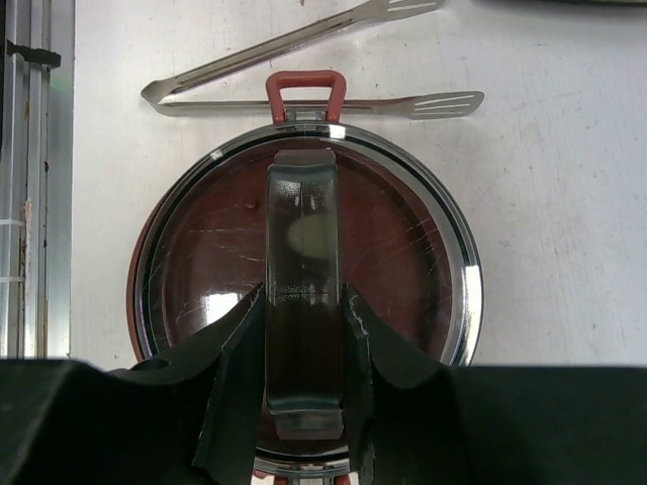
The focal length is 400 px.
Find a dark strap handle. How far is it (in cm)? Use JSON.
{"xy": [301, 227], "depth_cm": 12.7}
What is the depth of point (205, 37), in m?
0.351
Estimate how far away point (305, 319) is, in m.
0.121
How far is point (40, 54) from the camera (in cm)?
36.1
